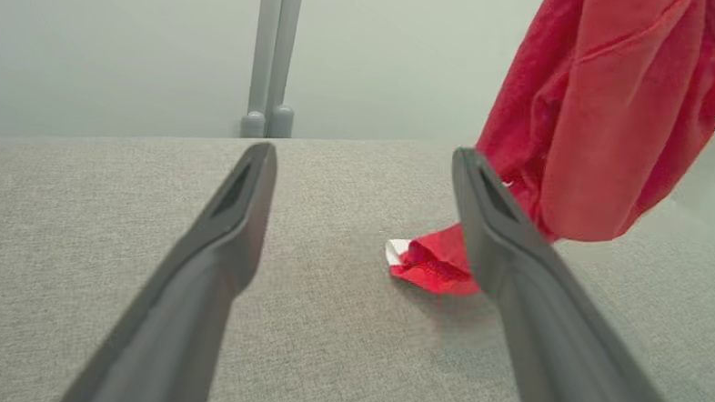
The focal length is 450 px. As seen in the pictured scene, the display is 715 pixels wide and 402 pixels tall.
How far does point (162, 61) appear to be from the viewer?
0.609m

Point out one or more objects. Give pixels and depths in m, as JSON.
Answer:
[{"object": "hanging garment", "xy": [631, 70], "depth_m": 0.155}]

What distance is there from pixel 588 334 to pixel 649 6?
0.132 m

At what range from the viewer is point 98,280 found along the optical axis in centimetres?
25.3

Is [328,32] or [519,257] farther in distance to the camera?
[328,32]

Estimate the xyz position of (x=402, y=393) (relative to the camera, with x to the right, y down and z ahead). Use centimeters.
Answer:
(2.4, 10.0, 24.9)

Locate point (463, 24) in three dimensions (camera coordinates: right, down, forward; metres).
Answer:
(0.197, -0.327, 0.788)

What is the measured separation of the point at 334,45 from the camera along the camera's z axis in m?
0.715

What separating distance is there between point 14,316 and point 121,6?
0.466 m

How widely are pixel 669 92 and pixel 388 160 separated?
0.304m

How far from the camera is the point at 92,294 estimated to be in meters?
0.245

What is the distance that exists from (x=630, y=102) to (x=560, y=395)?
0.141 metres

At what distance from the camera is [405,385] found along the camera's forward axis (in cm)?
25.2

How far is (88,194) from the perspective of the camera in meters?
0.305

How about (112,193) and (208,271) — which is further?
(112,193)

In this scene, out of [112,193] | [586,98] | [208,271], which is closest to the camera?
[208,271]

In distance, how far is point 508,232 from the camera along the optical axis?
0.255 feet

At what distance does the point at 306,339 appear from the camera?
10.13 inches
